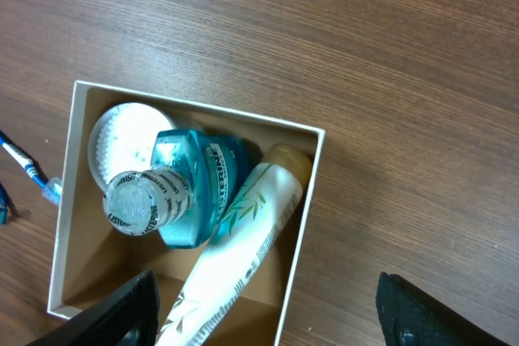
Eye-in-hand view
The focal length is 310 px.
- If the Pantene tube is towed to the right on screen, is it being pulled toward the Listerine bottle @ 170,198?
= no
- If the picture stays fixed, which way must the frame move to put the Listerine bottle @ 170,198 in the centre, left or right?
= left
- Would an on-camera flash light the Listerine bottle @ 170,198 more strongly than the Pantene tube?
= yes
